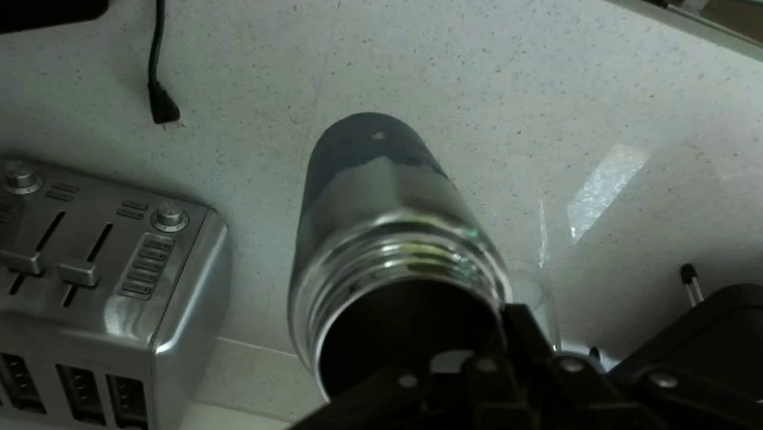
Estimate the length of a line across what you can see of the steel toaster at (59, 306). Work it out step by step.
True size ≈ 27.9 cm
Edges: (31, 415), (93, 176)
Size in the image = √((93 - 31)² + (415 - 176)²) = 247 px
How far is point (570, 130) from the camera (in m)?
0.536
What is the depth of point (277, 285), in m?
0.740
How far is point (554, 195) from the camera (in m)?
0.598
